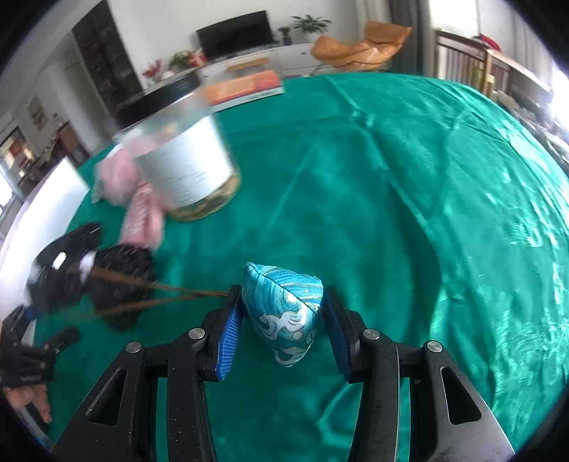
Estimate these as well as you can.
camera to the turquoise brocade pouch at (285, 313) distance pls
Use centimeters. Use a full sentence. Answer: Along the camera's viewing axis, the turquoise brocade pouch at (285, 313) is 9.1 centimeters out.
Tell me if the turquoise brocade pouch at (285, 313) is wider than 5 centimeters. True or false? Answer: false
